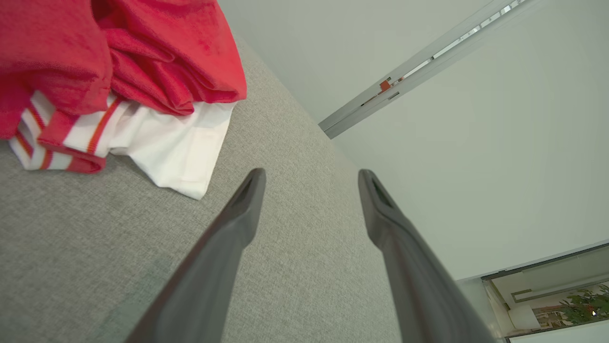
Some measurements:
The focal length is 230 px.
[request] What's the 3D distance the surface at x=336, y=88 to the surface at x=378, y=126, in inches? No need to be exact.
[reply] 7
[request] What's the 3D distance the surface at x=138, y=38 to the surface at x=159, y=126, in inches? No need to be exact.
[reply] 2
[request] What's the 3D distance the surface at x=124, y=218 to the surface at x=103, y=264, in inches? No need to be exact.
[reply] 1
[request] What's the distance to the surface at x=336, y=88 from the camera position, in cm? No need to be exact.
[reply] 70
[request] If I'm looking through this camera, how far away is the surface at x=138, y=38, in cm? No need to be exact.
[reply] 13
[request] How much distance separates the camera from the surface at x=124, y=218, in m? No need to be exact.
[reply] 0.14
